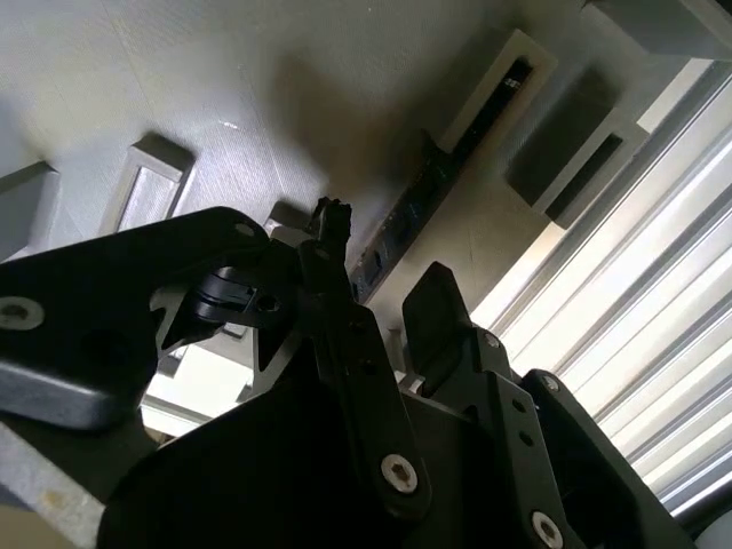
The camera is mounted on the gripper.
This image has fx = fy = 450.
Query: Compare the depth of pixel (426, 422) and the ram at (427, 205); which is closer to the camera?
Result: Pixel (426, 422)
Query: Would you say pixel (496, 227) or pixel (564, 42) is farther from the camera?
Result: Pixel (496, 227)
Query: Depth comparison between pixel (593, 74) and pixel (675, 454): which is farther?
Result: Pixel (675, 454)
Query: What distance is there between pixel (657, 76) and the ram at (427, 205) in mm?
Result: 84 millimetres
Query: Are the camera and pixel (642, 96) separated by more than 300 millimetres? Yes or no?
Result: No
